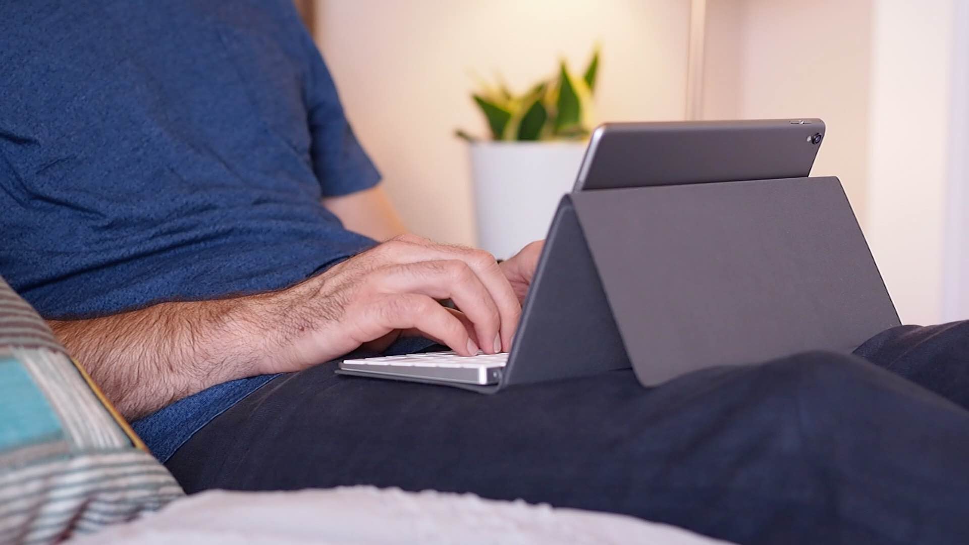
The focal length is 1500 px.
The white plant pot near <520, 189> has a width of 5.8 inches.
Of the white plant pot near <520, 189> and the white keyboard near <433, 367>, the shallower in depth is the white keyboard.
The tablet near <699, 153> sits 44.8 inches from the camera.
